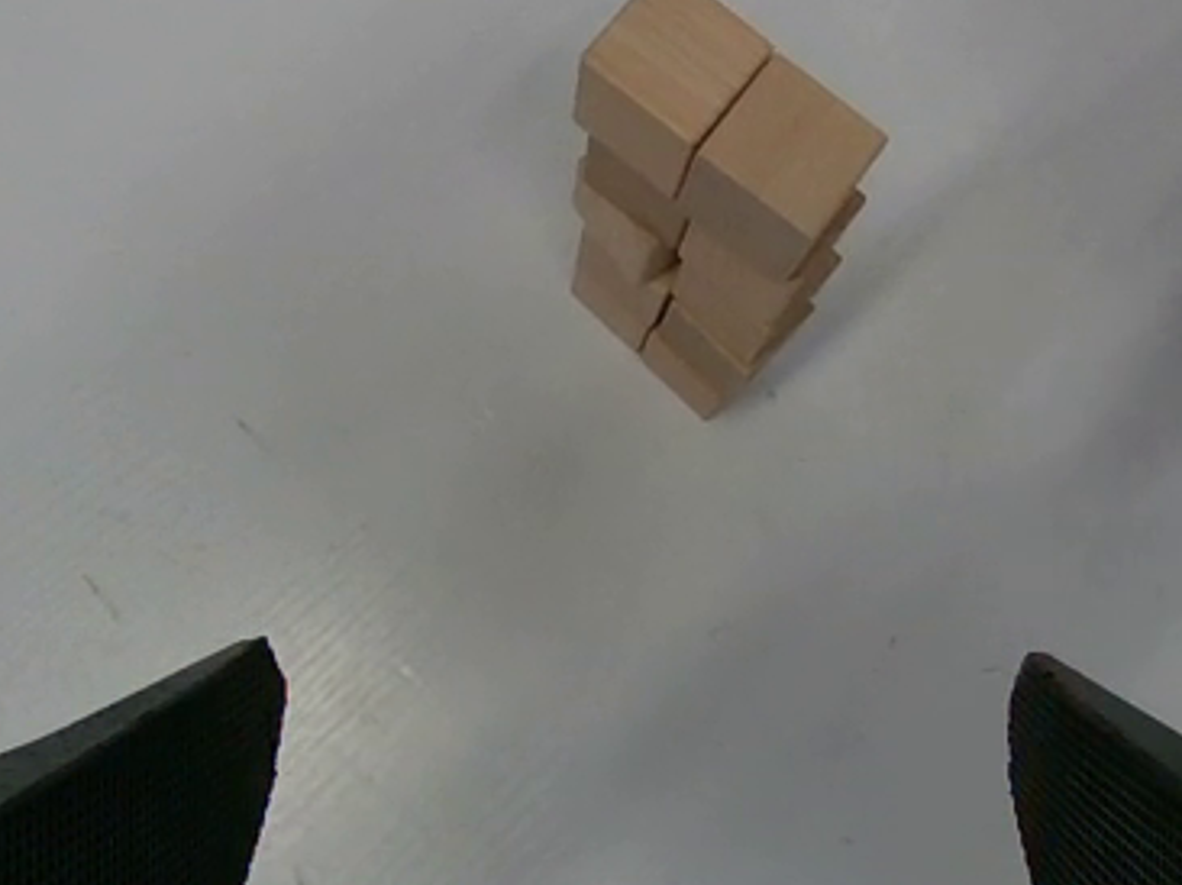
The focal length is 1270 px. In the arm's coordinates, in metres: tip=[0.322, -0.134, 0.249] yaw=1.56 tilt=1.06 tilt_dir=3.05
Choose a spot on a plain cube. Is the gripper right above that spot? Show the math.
Plain cube: pixel (666, 69)
Where the gripper would land: (567, 716)
Gap right in the picture ~ 0.013 m
Gap up in the picture ~ 0.129 m
Picture right, in the arm's axes = (cos(yaw), sin(yaw)) = (cos(1.56), sin(1.56)) = (0.011, 1.000)
Picture up, in the arm's axes = (-sin(yaw), cos(yaw)) = (-1.000, 0.011)
Move = gap right * picture right + gap up * picture up = 0.013 * (0.011, 1.000) + 0.129 * (-1.000, 0.011) = (-0.129, 0.014) m
Target = tip + move = (0.322, -0.134) + (-0.129, 0.014) = (0.193, -0.120) m
Distance to move = sqrt((-0.129)**2 + 0.014**2) = 0.130 m
Lined up (within 0.02 m)? 0.130 >= 0.02, so no
